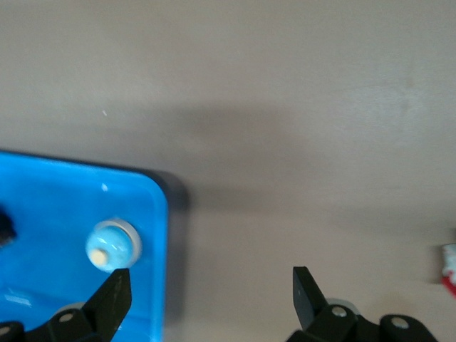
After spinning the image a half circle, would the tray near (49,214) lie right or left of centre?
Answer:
Right.
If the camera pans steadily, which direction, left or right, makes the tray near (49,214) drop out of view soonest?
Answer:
Right.
